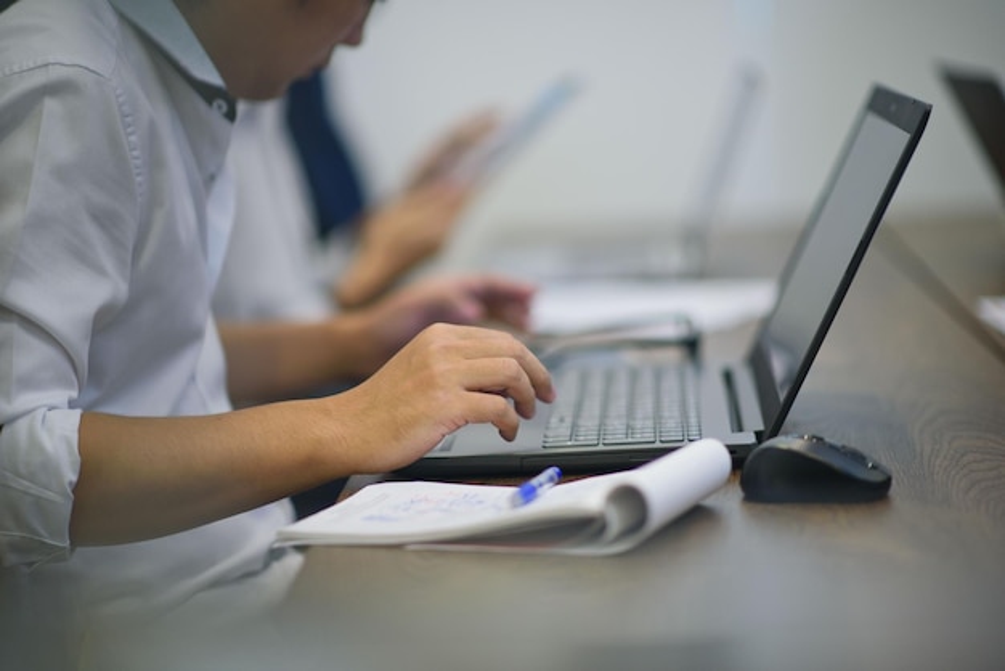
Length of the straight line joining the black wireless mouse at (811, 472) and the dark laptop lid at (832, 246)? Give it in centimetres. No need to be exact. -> 22cm.
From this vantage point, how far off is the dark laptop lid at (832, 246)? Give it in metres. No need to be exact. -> 1.28m.
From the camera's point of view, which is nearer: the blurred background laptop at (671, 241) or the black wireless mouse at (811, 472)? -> The black wireless mouse.
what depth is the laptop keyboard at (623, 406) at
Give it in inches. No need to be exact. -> 52in.
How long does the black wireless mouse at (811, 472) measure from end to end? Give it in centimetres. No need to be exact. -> 9cm.
